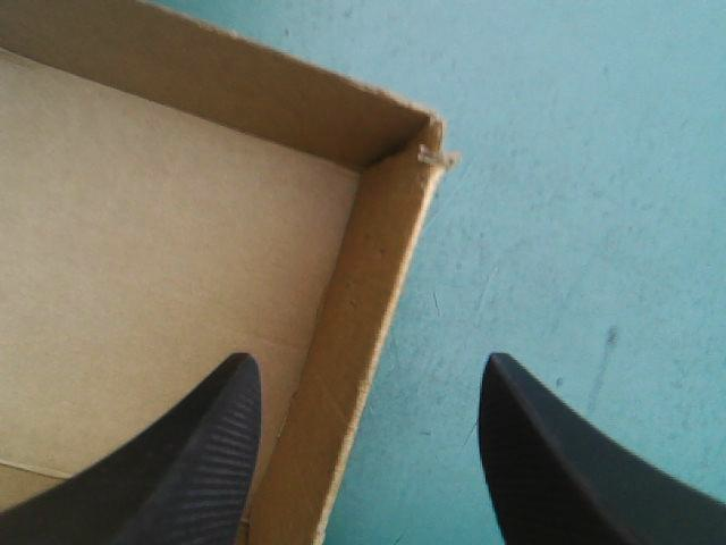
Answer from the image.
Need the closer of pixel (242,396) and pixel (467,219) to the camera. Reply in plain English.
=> Of pixel (242,396) and pixel (467,219), the one in front from the camera's view is pixel (242,396).
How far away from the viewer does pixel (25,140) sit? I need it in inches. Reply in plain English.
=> The scene depth at pixel (25,140) is 9.9 in.
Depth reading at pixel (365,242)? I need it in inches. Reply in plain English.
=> The estimated depth of pixel (365,242) from the camera is 9.0 in.
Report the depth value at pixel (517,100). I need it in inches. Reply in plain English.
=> The estimated depth of pixel (517,100) from the camera is 11.8 in.
